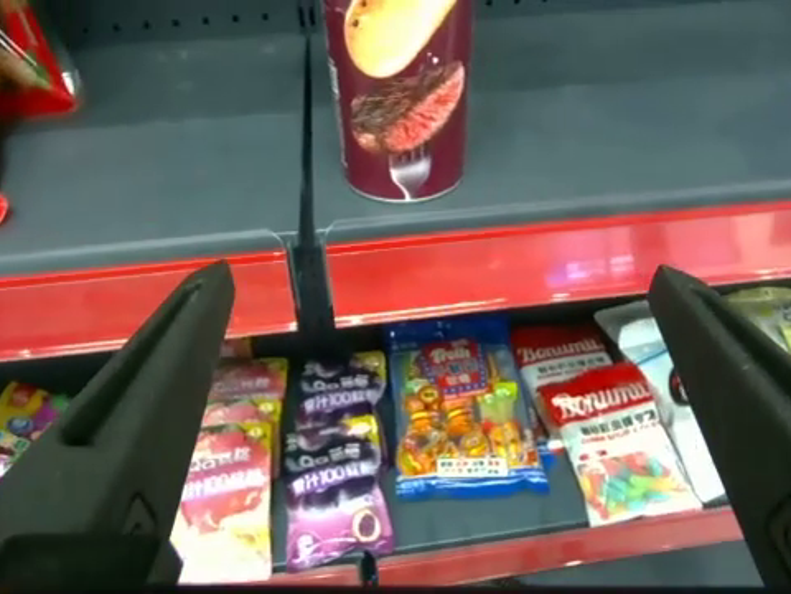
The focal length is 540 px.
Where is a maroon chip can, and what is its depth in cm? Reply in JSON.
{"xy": [402, 99], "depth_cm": 23.2}
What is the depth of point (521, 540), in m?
0.545
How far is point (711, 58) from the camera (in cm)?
39.1
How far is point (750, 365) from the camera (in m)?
0.098
